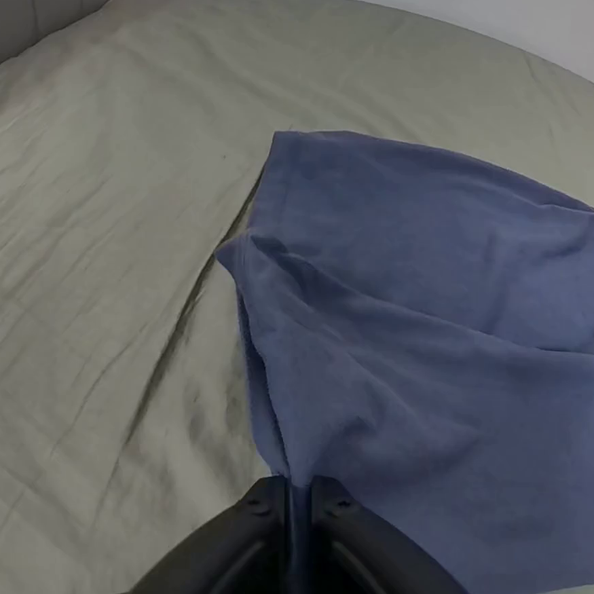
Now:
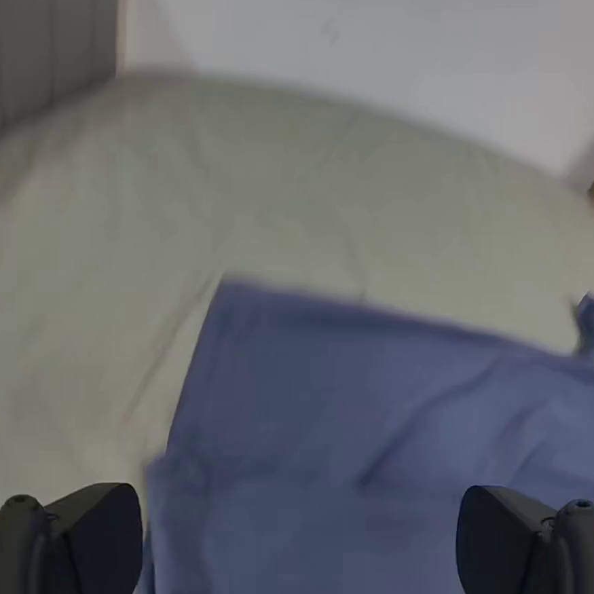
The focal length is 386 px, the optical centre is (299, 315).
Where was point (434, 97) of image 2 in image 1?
[481, 3]
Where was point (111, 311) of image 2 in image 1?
[99, 268]
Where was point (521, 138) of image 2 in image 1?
[578, 52]
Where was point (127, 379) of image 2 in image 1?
[126, 375]
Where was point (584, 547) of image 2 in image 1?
on the gripper
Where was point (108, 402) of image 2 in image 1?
[99, 414]
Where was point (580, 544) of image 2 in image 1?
on the gripper
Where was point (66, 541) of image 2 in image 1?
on the gripper
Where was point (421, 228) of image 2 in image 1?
[505, 139]
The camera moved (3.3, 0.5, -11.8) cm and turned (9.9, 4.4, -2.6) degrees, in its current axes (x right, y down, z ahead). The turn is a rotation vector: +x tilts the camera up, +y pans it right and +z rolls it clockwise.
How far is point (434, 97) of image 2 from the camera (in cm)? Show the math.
Same point in image 1: (481, 3)
Lens distortion: too large to triangulate
Depth ~ 91.8 cm
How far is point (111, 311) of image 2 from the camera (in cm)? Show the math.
Same point in image 1: (99, 268)
Lens distortion: too large to triangulate
Depth ~ 32.7 cm
